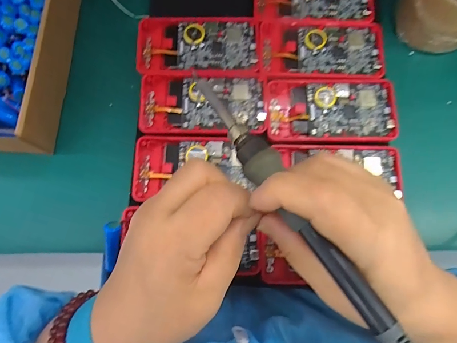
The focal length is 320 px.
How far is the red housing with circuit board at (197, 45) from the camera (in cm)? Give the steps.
Opposite edges: (136, 46), (257, 43)
Real span ~ 12.4 cm
Span in pixels = sqrt((257 - 136)**2 + (46 - 43)**2) = 121 px
Depth = focal length * real span / span in pixels = 320 * 12.4 / 121 = 32.8 cm
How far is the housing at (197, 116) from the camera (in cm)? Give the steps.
Opposite edges: (139, 104), (264, 107)
Real span ~ 12.3 cm
Span in pixels = sqrt((264 - 139)**2 + (107 - 104)**2) = 125 px
Depth = focal length * real span / span in pixels = 320 * 12.3 / 125 = 31.5 cm
